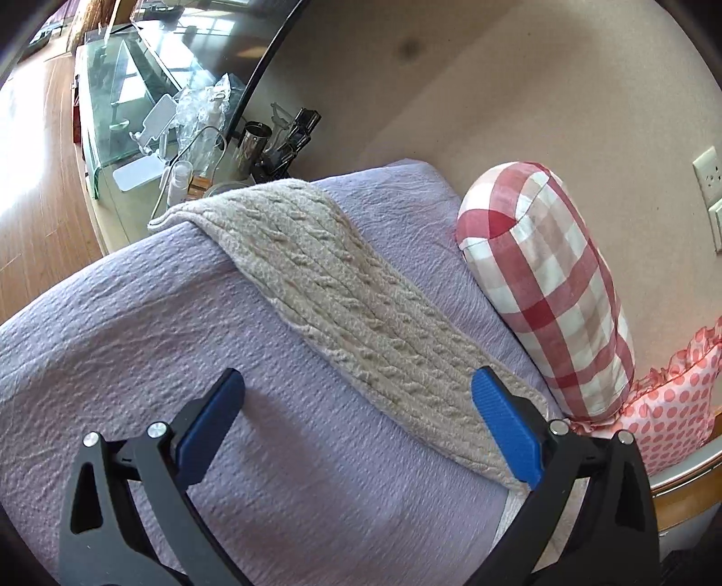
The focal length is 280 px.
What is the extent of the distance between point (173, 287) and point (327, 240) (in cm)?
9.5

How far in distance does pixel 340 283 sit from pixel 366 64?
1.633 feet

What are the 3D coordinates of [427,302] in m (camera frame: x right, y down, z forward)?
(0.049, 0.005, 0.201)

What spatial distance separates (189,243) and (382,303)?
118mm

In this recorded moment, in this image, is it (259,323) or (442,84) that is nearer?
(259,323)

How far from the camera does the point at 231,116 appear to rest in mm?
420

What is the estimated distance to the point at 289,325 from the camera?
135mm

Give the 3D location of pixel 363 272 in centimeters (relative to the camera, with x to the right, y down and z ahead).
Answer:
(0.1, -1.4, 17.3)

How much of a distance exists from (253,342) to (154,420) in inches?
2.38

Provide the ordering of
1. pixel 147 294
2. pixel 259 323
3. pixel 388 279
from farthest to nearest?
pixel 388 279, pixel 259 323, pixel 147 294

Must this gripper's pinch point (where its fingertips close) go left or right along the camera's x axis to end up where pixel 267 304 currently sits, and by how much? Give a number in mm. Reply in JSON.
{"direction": "left", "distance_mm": 47}

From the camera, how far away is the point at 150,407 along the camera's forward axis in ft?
0.267

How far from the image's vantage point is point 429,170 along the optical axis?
371mm

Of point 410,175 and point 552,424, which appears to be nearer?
point 552,424

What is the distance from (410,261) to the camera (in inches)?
8.88

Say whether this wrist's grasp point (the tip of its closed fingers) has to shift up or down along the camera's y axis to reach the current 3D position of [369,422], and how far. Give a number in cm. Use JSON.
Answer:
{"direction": "down", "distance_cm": 3.4}

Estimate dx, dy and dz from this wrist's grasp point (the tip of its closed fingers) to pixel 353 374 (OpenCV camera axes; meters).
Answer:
(-0.004, 0.007, 0.010)

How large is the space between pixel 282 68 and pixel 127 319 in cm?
67.6

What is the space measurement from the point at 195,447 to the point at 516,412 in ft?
0.339

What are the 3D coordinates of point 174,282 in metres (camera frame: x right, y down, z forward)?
(-0.087, -0.006, 0.109)

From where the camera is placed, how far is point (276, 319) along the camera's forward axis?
0.441ft

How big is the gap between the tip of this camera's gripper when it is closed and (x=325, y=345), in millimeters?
22

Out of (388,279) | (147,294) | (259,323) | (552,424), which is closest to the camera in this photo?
(552,424)

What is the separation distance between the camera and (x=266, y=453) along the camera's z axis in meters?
0.103

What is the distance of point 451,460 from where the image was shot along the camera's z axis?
16.3cm

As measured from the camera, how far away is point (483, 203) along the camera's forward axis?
267 millimetres

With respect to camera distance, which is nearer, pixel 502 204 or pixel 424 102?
pixel 502 204
